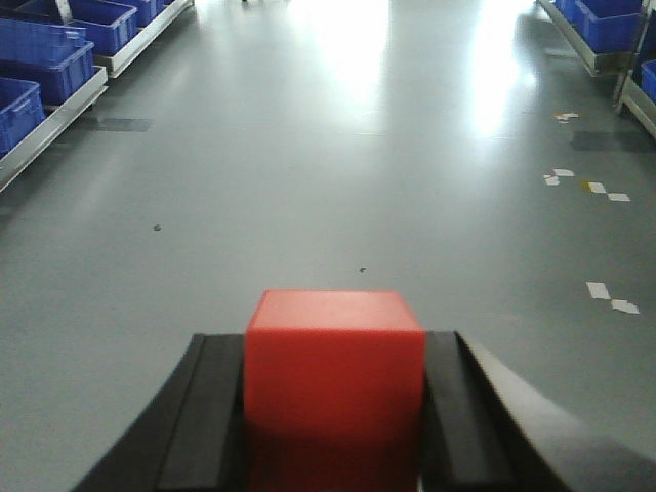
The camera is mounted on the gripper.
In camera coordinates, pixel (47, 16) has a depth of 235.7 centimeters.
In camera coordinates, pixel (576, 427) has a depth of 8.0 centimeters.
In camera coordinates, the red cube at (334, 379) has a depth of 9.2 centimeters.
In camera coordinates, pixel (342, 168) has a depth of 209.1 centimeters.
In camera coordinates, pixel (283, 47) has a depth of 325.6 centimeters.
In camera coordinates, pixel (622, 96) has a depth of 234.2 centimeters.
